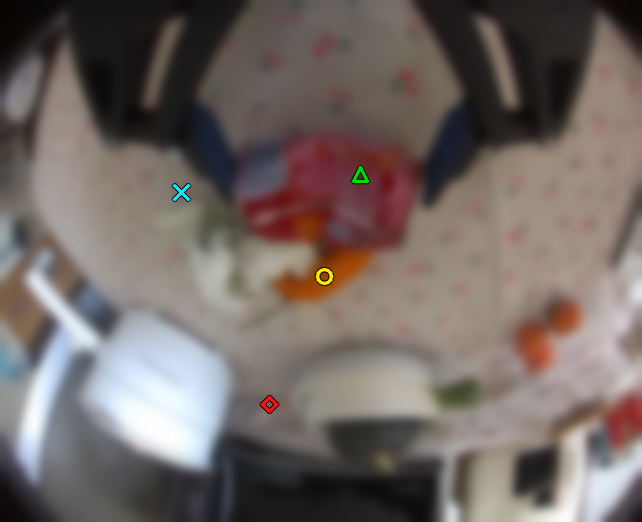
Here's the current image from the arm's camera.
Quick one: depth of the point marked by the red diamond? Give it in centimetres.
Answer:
About 39.5 cm
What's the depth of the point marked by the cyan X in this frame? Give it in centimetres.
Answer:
About 14.1 cm
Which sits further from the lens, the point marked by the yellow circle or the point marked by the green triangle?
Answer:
The point marked by the yellow circle
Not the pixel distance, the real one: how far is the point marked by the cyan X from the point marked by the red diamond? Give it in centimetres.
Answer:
About 39.3 cm
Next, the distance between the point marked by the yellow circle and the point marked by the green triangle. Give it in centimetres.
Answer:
About 7.8 cm
